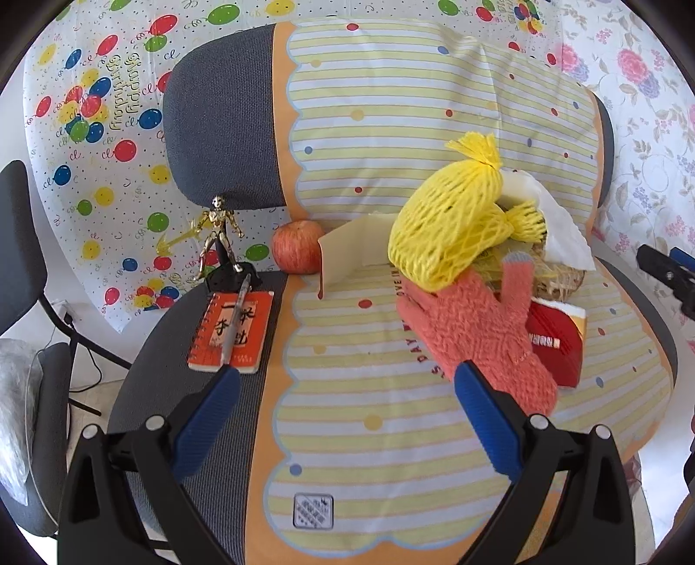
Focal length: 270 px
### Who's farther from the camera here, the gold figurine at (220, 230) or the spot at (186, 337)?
gold figurine at (220, 230)

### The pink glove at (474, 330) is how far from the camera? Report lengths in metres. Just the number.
0.190

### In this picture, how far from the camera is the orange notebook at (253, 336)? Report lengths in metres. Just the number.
0.256

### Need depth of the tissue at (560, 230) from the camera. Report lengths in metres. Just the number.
0.223

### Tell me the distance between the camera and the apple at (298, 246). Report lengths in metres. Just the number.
0.315

